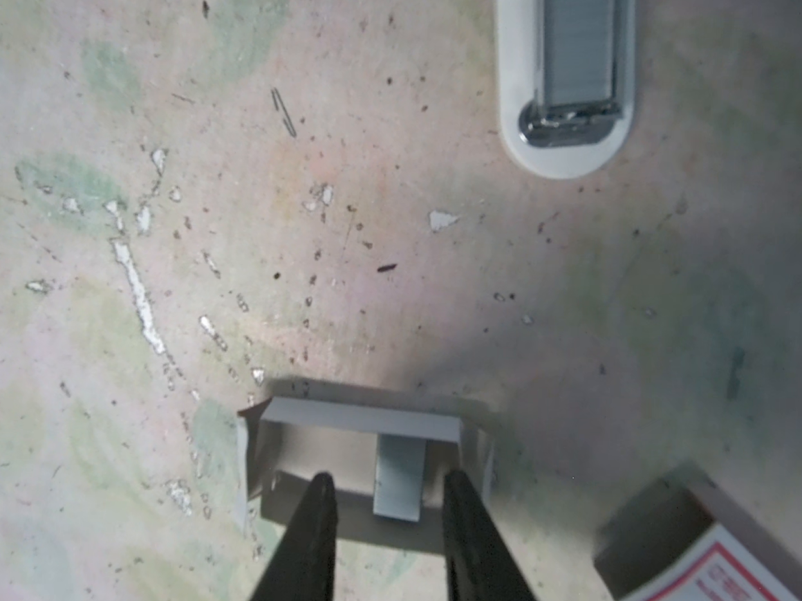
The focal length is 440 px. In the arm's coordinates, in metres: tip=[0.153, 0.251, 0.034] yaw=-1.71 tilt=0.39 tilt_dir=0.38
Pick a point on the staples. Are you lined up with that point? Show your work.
Staples: at (400, 478)
Going straight down, the gripper lands at: (391, 450)
Error right in the image ≈ 0.002 m
Error up in the image ≈ -0.007 m
Image right, in the arm's axes = (cos(yaw), sin(yaw)) = (cos(-1.71), sin(-1.71)) = (-0.139, -0.990)
Image up, in the arm's axes = (-sin(yaw), cos(yaw)) = (0.990, -0.139)
Move = error right * image right + error up * image up = 0.002 * (-0.139, -0.990) + (-0.007) * (0.990, -0.139) = (-0.007, -0.001) m
New position = tip + move = (0.153, 0.251) + (-0.007, -0.001) = (0.146, 0.250) m
Distance to move = sqrt((-0.007)^2 + (-0.001)^2) = 0.007 m
Lined up (within 0.02 m)? 0.007 < 0.02, so yes
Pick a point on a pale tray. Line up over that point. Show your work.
Pale tray: at (358, 419)
Going straight down, the gripper lands at: (391, 450)
Error right in the image ≈ -0.009 m
Error up in the image ≈ 0.006 m
Image right, in the arm's axes = (cos(yaw), sin(yaw)) = (cos(-1.71), sin(-1.71)) = (-0.139, -0.990)
Image up, in the arm's axes = (-sin(yaw), cos(yaw)) = (0.990, -0.139)
Move = error right * image right + error up * image up = -0.009 * (-0.139, -0.990) + 0.006 * (0.990, -0.139) = (0.007, 0.008) m
New position = tip + move = (0.153, 0.251) + (0.007, 0.008) = (0.160, 0.259) m
Distance to move = sqrt(0.007^2 + 0.008^2) = 0.011 m
Already lined up (within 0.02 m)? 0.011 < 0.02, so yes
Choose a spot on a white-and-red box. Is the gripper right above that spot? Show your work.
White-and-red box: at (705, 571)
Going straight down, the gripper lands at: (391, 450)
Error right in the image ≈ 0.071 m
Error up in the image ≈ -0.017 m
Image right, in the arm's axes = (cos(yaw), sin(yaw)) = (cos(-1.71), sin(-1.71)) = (-0.139, -0.990)
Image up, in the arm's axes = (-sin(yaw), cos(yaw)) = (0.990, -0.139)
Move = error right * image right + error up * image up = 0.071 * (-0.139, -0.990) + (-0.017) * (0.990, -0.139) = (-0.027, -0.068) m
New position = tip + move = (0.153, 0.251) + (-0.027, -0.068) = (0.126, 0.183) m
Distance to move = sqrt((-0.027)^2 + (-0.068)^2) = 0.073 m
Lined up (within 0.02 m)? 0.073 >= 0.02, so no
